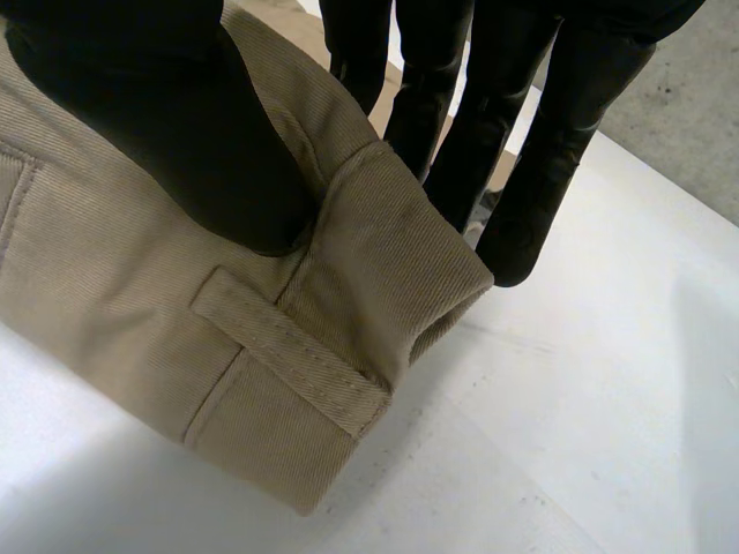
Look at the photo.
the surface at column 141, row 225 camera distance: 11.6 centimetres
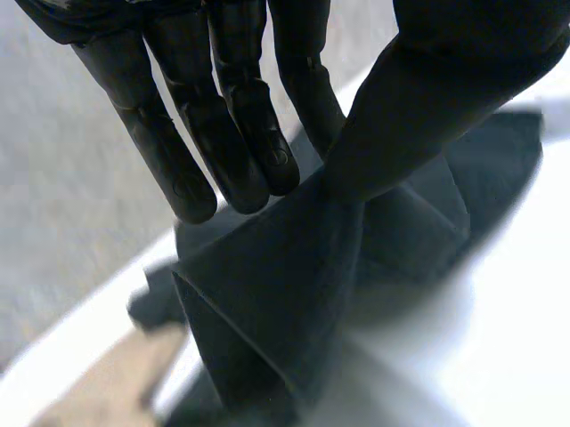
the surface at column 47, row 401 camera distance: 43.0 centimetres
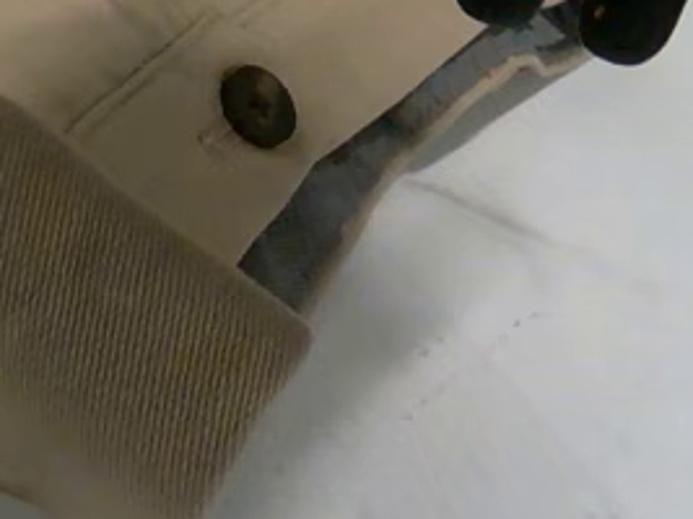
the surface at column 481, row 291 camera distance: 24.6 centimetres
